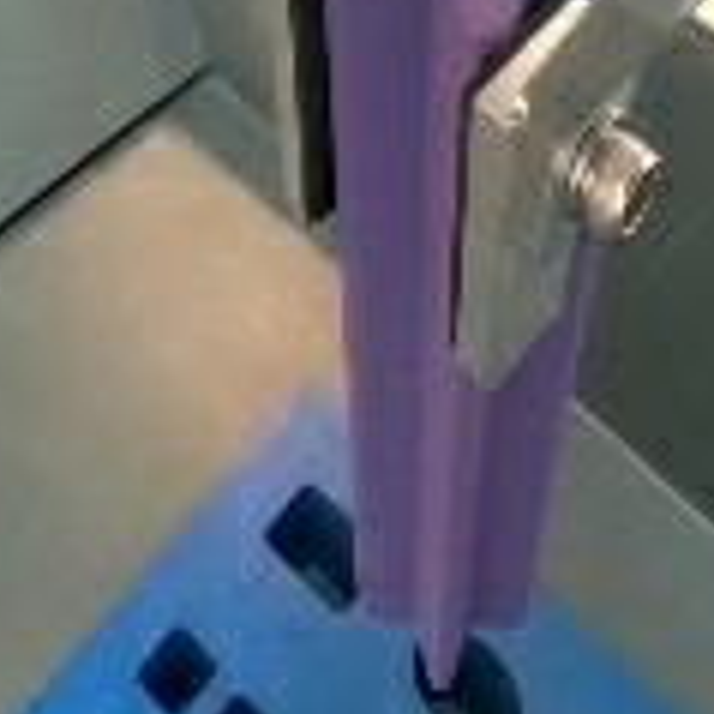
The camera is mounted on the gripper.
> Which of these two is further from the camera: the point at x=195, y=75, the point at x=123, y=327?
The point at x=195, y=75.
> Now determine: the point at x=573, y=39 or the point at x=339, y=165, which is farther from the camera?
The point at x=339, y=165.
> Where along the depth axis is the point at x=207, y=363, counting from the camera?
Approximately 47.6 centimetres.
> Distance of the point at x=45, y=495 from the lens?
Approximately 43.5 centimetres.
